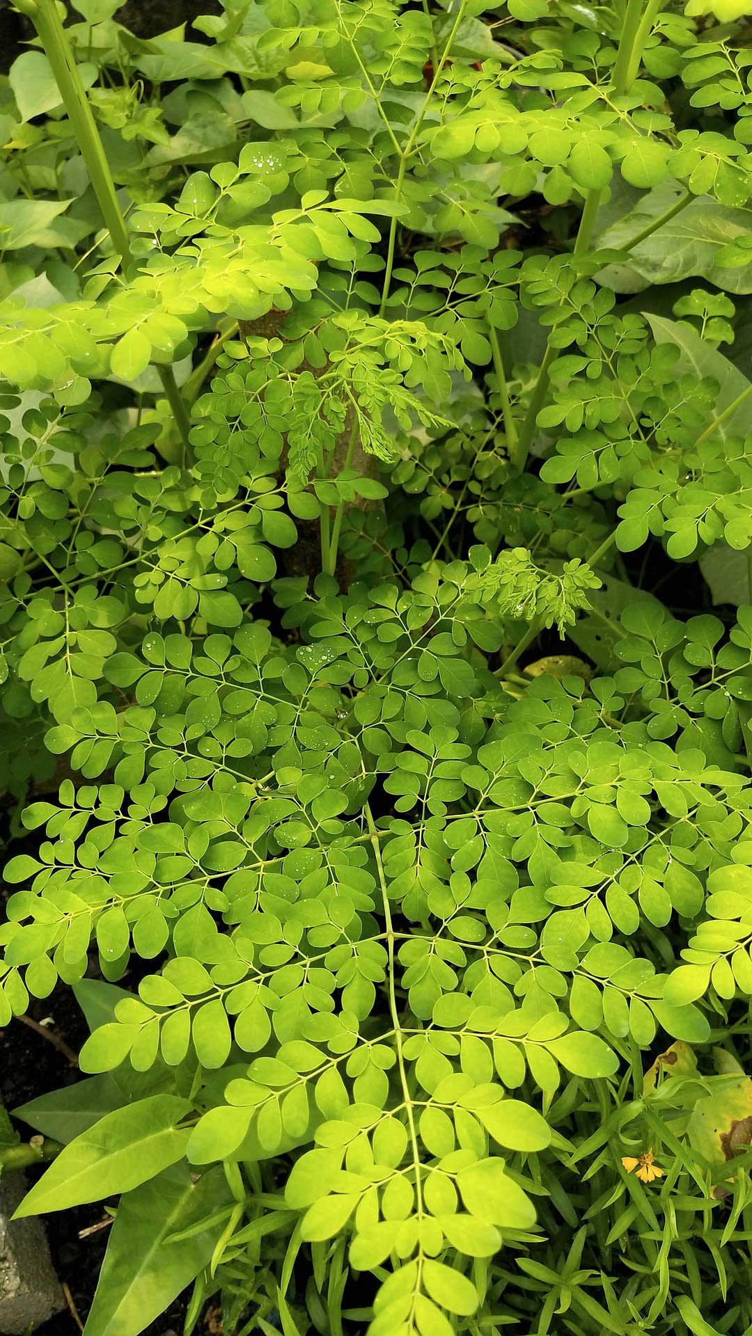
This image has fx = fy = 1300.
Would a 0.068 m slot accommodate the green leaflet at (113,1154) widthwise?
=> yes
